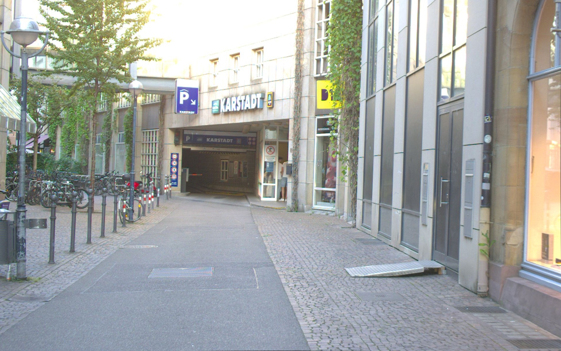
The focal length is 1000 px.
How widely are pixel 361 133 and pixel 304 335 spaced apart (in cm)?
1662

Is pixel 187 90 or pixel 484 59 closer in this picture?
pixel 484 59

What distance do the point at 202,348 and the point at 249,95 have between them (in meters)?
31.4

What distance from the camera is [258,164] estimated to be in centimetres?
5189

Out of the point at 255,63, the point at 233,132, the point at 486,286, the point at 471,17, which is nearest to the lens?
the point at 486,286

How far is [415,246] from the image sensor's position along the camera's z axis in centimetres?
1700

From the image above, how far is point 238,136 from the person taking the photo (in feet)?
160

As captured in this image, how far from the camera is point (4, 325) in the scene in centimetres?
1004

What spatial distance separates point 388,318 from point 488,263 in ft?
6.48

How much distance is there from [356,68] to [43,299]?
1480cm

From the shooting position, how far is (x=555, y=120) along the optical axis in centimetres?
1114

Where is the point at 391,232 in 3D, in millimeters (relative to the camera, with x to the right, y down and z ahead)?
(2271, 1220, 20140)

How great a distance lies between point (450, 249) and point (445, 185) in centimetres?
105

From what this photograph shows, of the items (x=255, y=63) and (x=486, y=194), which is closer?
(x=486, y=194)

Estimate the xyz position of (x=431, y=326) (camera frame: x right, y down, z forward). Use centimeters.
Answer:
(149, 149, 974)

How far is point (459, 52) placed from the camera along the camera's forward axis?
45.1 feet

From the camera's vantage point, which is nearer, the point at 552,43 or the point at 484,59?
the point at 552,43

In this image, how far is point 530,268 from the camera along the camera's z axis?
11.1 m

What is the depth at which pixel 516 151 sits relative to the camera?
1112 cm

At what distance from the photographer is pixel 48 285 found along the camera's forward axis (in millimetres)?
13384

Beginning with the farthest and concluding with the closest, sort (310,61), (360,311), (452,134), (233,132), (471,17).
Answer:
(233,132) > (310,61) > (452,134) > (471,17) > (360,311)

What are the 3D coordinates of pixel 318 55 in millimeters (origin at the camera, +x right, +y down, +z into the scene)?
(1343, -3959, 34226)

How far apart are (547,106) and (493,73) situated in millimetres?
881
